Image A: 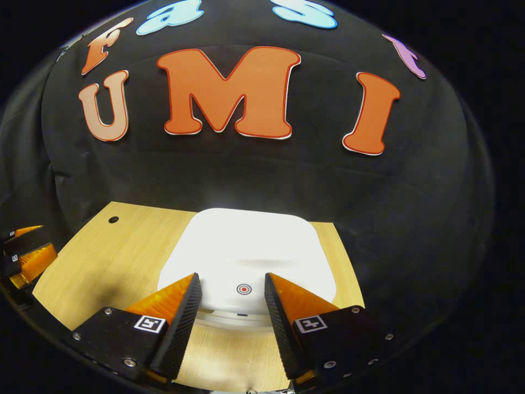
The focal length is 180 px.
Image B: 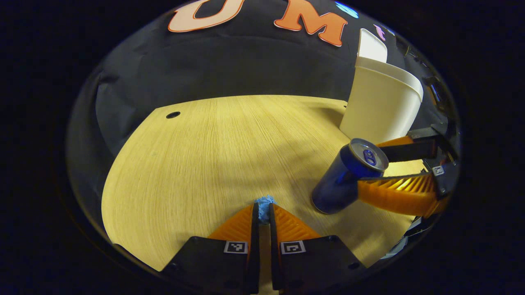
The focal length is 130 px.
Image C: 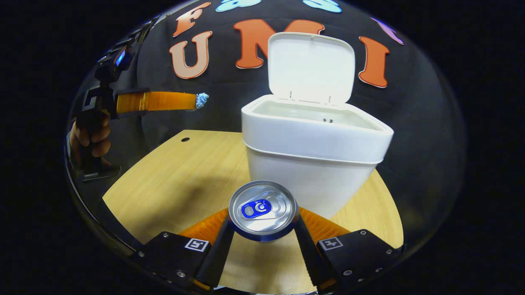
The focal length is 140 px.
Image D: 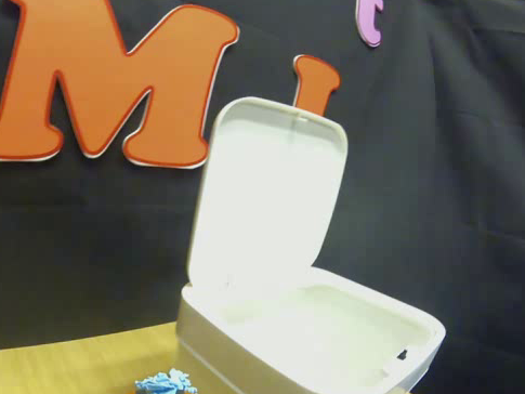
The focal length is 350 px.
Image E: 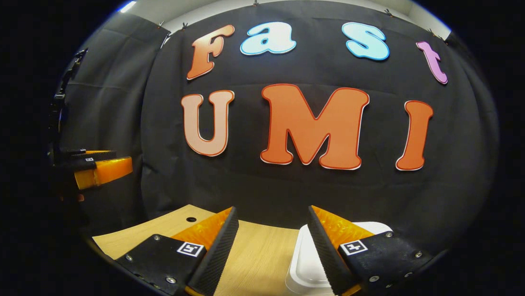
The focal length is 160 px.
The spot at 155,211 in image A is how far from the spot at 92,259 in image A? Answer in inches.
15.3 inches
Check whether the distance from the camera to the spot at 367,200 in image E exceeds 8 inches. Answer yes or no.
Yes
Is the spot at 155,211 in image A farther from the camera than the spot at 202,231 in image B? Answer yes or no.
Yes
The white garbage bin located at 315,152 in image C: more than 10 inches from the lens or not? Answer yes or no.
No
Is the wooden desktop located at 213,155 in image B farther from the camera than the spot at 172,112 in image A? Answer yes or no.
No
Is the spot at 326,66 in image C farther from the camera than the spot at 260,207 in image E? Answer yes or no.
No
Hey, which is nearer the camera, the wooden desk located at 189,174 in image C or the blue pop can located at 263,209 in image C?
The blue pop can
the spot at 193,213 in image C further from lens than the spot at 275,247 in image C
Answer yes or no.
Yes
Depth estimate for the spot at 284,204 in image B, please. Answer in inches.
7.5 inches
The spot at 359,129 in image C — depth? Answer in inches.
4.6 inches
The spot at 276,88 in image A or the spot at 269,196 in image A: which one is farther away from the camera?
The spot at 269,196 in image A
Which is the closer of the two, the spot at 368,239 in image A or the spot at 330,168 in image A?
The spot at 330,168 in image A
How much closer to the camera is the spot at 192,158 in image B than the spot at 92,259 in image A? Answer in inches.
4.5 inches
